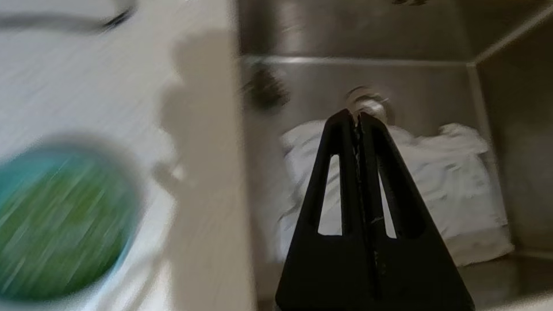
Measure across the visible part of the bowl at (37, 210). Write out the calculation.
Actual size ≈ 12.5 cm
Edges: (14, 156), (72, 292)
Size in the image = √((72 − 14)² + (292 − 156)²) = 148 px
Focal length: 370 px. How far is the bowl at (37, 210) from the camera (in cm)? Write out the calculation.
Distance from the camera = focal length × actual size ÷ size in the image = 370 × 12.5 ÷ 148 = 31.2 cm
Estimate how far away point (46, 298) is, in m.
0.286
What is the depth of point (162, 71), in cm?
36.5
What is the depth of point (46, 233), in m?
0.300
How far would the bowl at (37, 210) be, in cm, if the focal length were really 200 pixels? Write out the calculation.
Distance from the camera = focal length × actual size ÷ size in the image = 200 × 12.5 ÷ 148 = 16.9 cm
